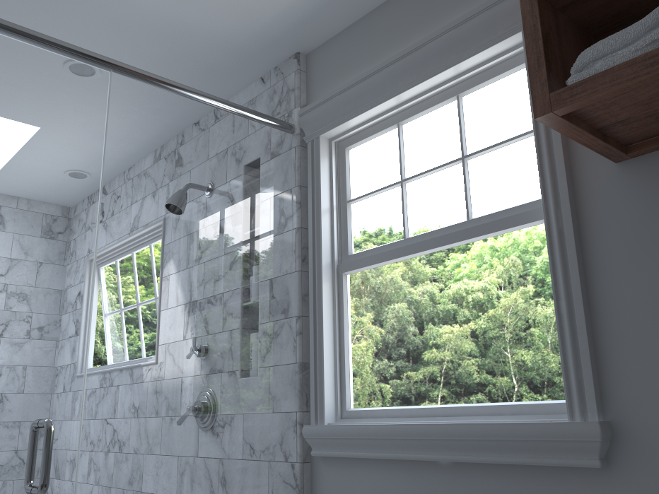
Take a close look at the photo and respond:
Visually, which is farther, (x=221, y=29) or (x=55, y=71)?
(x=55, y=71)

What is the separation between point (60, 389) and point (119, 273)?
1.19m

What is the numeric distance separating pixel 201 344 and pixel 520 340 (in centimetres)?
971

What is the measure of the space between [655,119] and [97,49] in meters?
2.01

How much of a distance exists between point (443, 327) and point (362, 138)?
484 inches

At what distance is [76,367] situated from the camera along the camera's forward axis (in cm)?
561

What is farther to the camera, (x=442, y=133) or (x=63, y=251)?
(x=63, y=251)

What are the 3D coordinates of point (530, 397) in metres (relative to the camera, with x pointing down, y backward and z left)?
(3.11, -12.92, -4.15)

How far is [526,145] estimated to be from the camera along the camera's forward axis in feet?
11.2

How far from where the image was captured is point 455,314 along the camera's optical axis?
14124 mm

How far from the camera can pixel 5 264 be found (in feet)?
19.7

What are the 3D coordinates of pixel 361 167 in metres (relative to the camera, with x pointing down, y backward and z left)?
(-0.53, -4.19, -0.22)

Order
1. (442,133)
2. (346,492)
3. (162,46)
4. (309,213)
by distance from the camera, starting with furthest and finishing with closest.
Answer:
(442,133) > (162,46) > (309,213) > (346,492)

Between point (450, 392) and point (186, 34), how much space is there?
12242 mm

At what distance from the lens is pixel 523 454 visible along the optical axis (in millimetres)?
1489

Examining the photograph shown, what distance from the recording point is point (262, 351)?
5289 millimetres

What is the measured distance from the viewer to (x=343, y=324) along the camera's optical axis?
213 cm

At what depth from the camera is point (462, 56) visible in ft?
5.99

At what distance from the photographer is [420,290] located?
14.6 meters

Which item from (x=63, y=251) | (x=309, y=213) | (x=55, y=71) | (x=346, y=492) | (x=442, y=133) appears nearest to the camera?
(x=346, y=492)

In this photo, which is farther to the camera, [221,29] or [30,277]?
[30,277]

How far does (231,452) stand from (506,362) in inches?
385

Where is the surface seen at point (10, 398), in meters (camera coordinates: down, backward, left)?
(1.30, -5.39, 2.72)
